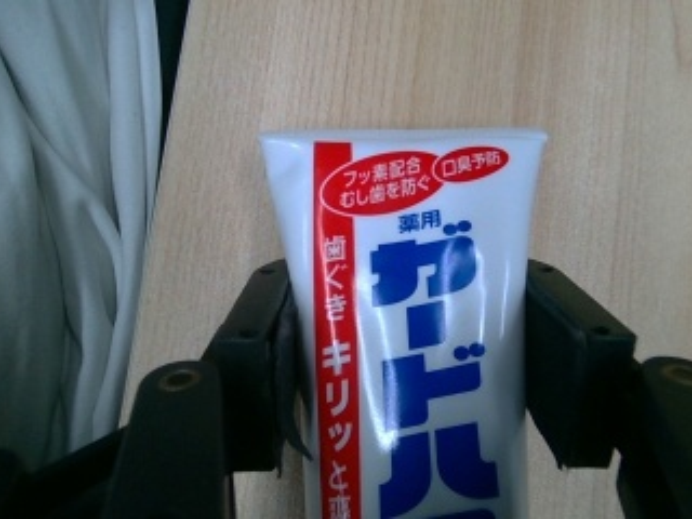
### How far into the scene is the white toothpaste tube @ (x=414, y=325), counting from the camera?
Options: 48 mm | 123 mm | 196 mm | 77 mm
77 mm

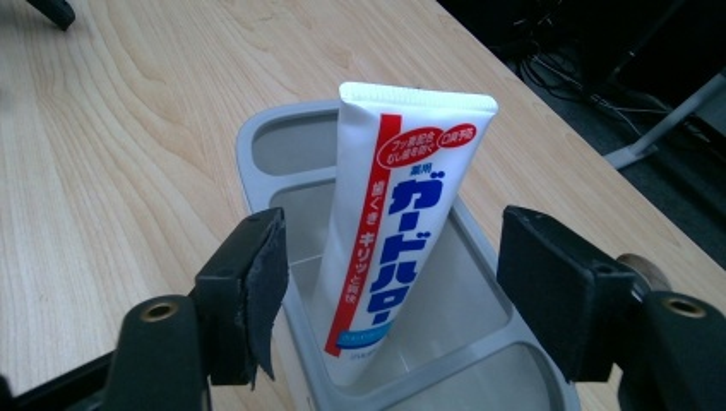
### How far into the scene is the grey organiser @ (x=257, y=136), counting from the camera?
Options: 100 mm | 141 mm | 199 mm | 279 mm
141 mm

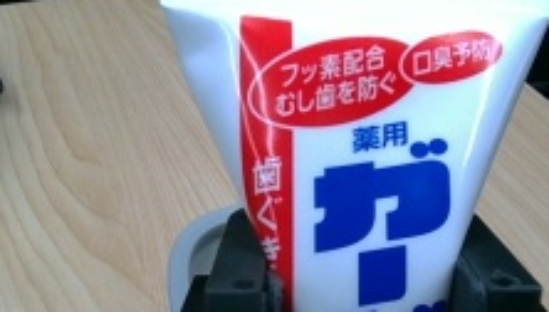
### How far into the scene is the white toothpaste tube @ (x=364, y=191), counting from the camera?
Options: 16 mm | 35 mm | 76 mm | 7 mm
76 mm

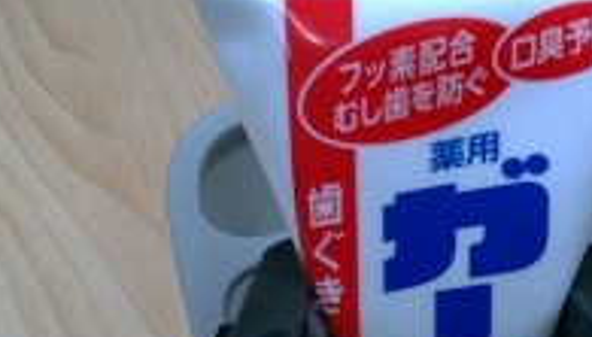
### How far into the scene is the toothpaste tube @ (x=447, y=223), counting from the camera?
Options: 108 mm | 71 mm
71 mm

